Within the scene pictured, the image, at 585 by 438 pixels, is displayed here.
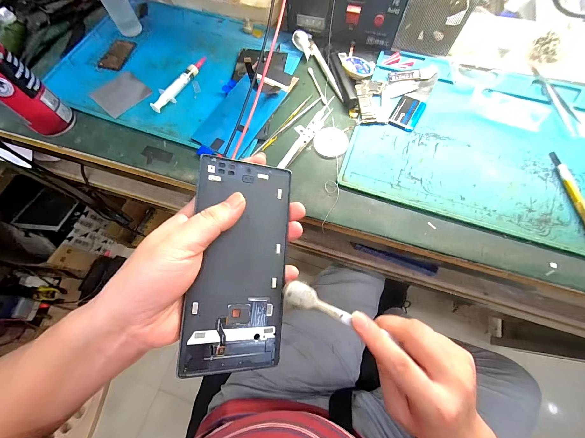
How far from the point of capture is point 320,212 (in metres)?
0.29

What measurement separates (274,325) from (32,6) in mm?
658

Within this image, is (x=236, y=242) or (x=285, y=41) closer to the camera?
(x=236, y=242)

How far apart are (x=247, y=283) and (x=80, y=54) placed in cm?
47.0

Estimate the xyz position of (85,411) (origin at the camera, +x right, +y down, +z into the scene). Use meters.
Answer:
(-0.686, 0.639, 0.823)

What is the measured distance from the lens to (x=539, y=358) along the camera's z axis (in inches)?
31.34

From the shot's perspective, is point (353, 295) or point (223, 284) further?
point (353, 295)

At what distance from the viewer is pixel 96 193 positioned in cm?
58.4

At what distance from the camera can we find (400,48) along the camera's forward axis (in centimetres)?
36.8

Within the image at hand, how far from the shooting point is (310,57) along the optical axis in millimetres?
378

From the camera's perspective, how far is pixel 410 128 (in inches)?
12.85

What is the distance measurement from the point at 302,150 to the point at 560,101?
0.34 metres

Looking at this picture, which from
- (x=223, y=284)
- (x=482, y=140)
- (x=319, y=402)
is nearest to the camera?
(x=223, y=284)

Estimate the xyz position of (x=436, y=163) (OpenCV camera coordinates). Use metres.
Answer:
(0.177, -0.069, 0.306)

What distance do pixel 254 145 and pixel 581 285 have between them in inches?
15.11

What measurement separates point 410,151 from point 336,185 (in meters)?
0.11

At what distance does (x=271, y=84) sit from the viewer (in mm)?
354

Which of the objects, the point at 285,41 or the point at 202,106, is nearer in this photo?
the point at 202,106

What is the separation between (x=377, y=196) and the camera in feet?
0.96

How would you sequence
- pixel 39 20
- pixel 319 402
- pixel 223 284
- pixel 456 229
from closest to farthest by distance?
pixel 223 284
pixel 456 229
pixel 319 402
pixel 39 20

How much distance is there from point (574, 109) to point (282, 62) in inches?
15.45

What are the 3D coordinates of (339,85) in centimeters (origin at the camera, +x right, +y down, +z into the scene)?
(6.7, -18.8, 35.1)

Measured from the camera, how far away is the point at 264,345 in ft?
0.65
